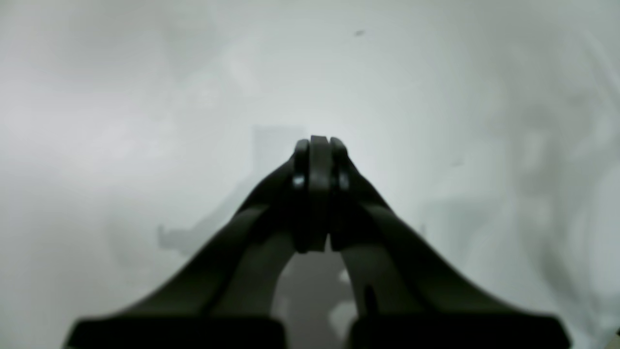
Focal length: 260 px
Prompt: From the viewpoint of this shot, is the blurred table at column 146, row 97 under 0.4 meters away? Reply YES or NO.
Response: YES

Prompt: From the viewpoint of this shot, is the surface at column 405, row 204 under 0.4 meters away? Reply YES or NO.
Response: YES

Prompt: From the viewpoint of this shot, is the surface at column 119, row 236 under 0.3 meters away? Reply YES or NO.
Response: YES

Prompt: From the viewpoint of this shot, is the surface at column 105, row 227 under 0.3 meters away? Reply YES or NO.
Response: YES

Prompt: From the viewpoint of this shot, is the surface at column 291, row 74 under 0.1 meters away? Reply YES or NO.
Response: NO

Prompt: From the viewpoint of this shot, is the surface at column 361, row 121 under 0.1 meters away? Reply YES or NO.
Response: NO

